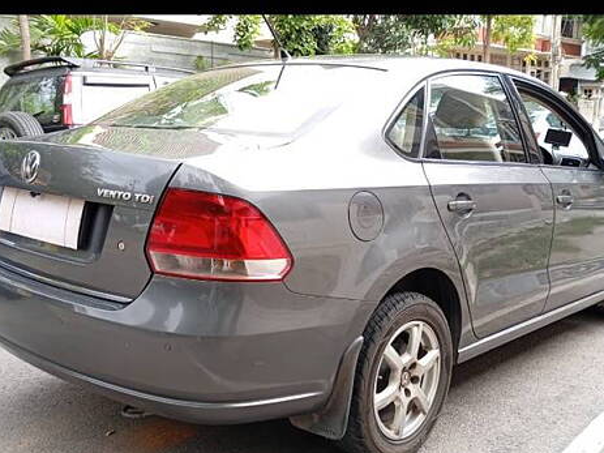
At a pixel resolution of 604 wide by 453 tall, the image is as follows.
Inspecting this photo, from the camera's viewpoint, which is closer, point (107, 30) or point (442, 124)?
point (442, 124)

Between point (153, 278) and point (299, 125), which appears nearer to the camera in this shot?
point (153, 278)

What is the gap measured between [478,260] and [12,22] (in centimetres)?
1324

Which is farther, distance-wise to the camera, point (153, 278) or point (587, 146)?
point (587, 146)

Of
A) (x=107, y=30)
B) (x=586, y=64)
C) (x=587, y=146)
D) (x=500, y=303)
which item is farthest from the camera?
(x=586, y=64)

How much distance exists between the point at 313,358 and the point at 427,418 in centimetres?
83

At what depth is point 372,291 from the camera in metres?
2.57

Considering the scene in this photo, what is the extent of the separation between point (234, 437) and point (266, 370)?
89 cm

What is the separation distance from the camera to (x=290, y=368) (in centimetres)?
237

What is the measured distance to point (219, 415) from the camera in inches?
90.3

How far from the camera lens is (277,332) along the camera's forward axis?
2307mm

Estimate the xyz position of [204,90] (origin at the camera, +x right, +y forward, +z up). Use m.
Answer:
(-0.46, 3.31, 0.63)

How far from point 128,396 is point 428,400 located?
50.9 inches

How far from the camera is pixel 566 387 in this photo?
3.76 meters

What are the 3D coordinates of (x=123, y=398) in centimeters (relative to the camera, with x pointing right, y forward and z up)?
(-61, 238, -58)

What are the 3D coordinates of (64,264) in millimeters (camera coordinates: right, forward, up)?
(-853, 2531, -136)

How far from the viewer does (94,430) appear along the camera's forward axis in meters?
3.11

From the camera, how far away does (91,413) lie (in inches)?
129

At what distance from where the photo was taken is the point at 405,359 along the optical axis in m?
2.83

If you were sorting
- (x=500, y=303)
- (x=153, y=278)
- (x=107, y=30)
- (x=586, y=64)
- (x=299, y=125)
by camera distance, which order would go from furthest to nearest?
(x=586, y=64) → (x=107, y=30) → (x=500, y=303) → (x=299, y=125) → (x=153, y=278)

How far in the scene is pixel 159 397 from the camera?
2.30m

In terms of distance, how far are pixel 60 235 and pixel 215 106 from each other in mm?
897

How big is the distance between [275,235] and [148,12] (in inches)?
49.0
